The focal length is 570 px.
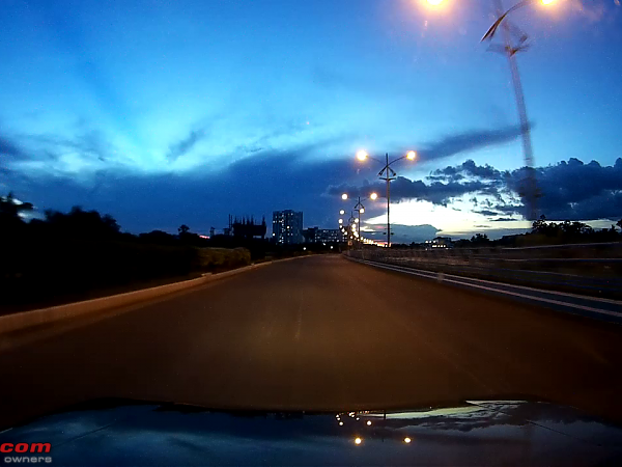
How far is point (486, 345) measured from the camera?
1070 cm

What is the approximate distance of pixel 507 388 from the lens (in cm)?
731

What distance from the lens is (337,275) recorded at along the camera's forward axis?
127 ft

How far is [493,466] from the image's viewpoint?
3893mm

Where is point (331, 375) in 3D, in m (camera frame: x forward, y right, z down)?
(7.92, 0.27, 1.96)

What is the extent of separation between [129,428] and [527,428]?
3.16 meters

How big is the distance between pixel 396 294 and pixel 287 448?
1911 cm

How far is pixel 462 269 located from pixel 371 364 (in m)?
22.3

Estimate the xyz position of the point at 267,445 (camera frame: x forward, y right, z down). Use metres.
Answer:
(4.11, -0.31, 1.54)

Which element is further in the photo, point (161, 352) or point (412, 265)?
point (412, 265)

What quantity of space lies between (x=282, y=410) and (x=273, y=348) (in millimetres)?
4407

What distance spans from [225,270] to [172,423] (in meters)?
43.1

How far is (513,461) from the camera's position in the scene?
13.1 feet

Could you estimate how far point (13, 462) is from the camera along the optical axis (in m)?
3.65

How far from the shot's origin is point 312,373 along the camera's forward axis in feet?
26.4

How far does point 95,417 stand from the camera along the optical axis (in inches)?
187

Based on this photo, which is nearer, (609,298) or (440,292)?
(609,298)

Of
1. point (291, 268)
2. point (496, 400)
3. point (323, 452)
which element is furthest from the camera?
point (291, 268)

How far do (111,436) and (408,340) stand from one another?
7.65 meters

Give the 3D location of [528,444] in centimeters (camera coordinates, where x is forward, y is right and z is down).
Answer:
(428, 158, 154)

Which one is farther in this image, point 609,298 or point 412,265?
point 412,265

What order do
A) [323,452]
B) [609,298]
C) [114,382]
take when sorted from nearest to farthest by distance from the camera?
[323,452], [114,382], [609,298]

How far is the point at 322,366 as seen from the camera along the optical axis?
8.48m
